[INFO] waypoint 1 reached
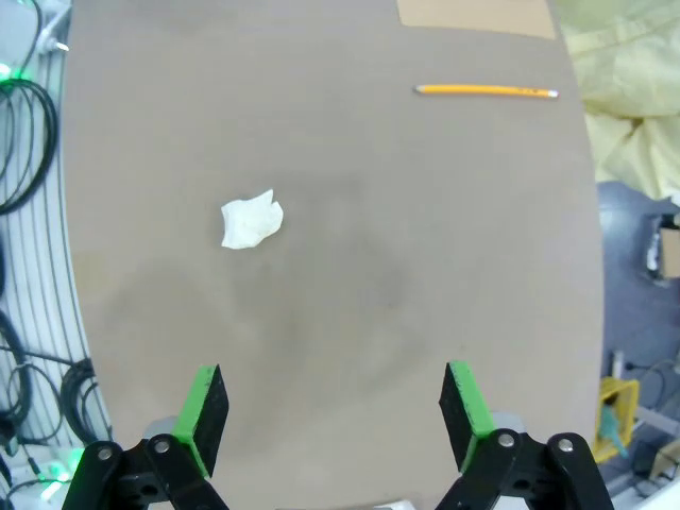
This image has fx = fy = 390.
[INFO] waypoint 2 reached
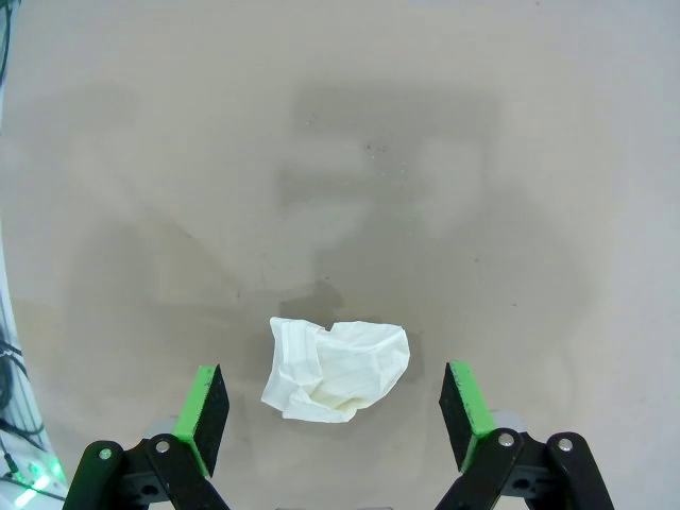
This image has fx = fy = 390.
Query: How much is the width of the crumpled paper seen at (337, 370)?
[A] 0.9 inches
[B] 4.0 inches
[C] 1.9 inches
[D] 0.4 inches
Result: [C] 1.9 inches
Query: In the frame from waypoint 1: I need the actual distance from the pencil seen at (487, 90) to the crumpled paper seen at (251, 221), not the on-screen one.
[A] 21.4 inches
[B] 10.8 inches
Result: [B] 10.8 inches
